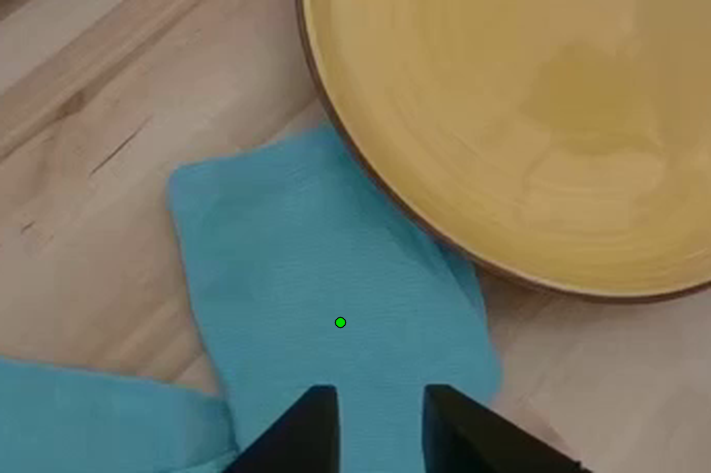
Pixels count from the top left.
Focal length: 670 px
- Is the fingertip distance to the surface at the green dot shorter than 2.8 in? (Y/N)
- N
